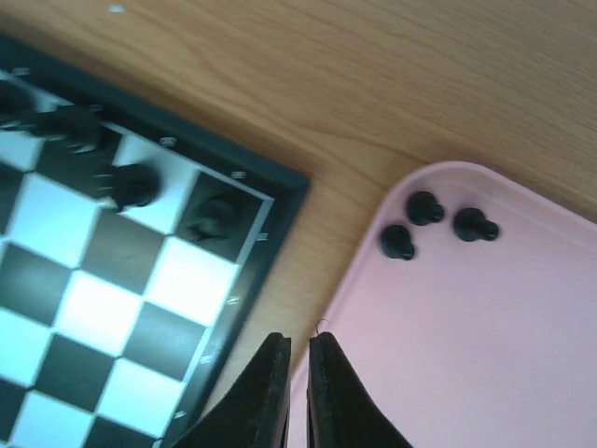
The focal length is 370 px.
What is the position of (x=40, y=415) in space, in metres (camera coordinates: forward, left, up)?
(0.170, 0.121, -0.090)

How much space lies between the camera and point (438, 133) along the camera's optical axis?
6.49 inches

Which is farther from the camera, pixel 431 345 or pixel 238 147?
pixel 431 345

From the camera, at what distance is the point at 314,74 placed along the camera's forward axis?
160mm

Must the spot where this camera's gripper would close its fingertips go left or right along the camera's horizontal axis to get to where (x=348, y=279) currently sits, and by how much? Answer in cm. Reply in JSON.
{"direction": "right", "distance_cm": 2.1}

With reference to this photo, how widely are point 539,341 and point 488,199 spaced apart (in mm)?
78

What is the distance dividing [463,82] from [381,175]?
0.054 meters

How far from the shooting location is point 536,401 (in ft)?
0.605

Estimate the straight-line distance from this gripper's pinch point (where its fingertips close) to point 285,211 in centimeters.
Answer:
7.1

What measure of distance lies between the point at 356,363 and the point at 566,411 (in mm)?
112

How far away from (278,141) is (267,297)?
74 mm

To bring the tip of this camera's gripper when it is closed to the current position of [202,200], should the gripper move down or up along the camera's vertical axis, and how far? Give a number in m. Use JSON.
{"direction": "up", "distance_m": 0.044}

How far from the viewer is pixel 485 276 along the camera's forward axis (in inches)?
6.81

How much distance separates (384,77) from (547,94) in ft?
0.242

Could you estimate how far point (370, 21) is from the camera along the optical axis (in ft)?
0.515

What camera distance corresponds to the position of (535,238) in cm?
17.0

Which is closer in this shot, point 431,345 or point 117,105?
point 117,105

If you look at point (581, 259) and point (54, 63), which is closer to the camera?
point (54, 63)

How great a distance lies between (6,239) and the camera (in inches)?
6.10

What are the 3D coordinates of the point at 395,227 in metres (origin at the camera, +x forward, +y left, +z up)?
(0.165, -0.043, -0.002)

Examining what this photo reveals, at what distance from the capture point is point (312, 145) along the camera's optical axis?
16.5cm

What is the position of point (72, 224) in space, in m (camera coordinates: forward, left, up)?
(0.154, 0.096, 0.000)

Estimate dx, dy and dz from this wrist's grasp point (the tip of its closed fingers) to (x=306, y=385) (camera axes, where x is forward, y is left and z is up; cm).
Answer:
(8.6, -0.3, -4.7)

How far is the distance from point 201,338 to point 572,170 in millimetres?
187

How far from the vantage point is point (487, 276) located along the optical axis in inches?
6.81
